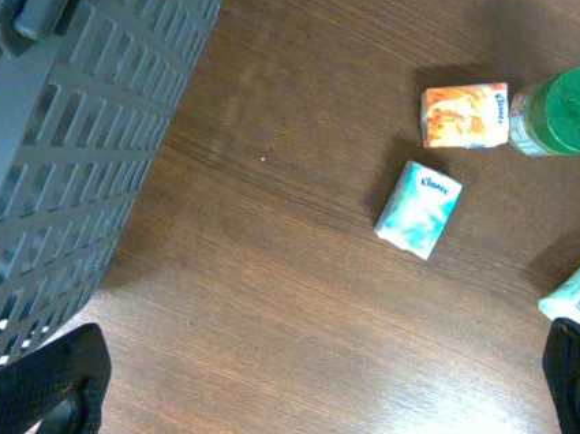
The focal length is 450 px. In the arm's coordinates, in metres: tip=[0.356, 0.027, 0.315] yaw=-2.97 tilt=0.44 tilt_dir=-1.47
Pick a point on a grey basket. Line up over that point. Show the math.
Grey basket: pixel (18, 238)
Where the gripper would land: (318, 220)
Gap right in the image ≈ -0.145 m
Gap up in the image ≈ 0.008 m, after correcting for the viewing angle (in raw pixels, the point is below the landing spot)
Image right, in the arm's axes = (cos(yaw), sin(yaw)) = (cos(-2.97), sin(-2.97)) = (-0.985, -0.171)
Image up, in the arm's axes = (-sin(yaw), cos(yaw)) = (0.171, -0.985)
Move = gap right · image right + gap up · image up = -0.145 · (-0.985, -0.171) + 0.008 · (0.171, -0.985) = (0.144, 0.017) m
New position = tip + move = (0.356, 0.027) + (0.144, 0.017) = (0.500, 0.044) m
Distance to move = √(0.144² + 0.017²) = 0.145 m
Lined up already (within 0.02 m)? 0.145 ≥ 0.02, so no
